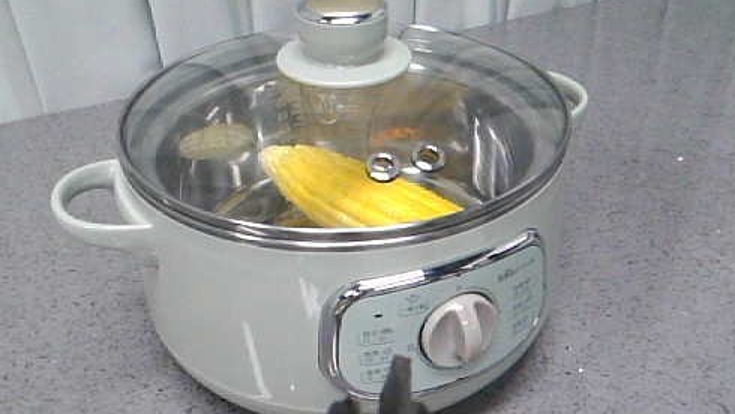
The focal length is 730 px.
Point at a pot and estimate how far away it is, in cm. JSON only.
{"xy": [285, 312], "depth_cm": 32.9}
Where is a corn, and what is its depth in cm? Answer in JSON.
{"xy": [329, 185], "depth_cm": 42.9}
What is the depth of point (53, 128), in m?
0.69
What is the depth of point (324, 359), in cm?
33.5
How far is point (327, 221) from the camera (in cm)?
42.3
